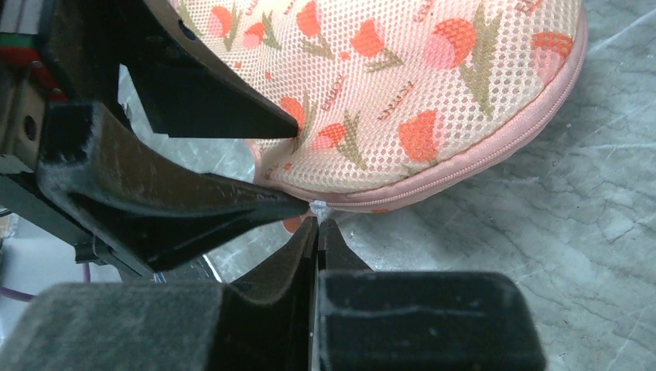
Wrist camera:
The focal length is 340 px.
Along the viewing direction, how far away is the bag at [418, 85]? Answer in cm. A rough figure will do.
15 cm

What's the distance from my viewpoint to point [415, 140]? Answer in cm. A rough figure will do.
14 cm

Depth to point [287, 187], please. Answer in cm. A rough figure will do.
17 cm

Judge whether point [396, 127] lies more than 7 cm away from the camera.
Yes

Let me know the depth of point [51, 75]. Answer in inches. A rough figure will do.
3 in

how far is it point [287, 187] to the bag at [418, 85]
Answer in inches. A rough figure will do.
3 in

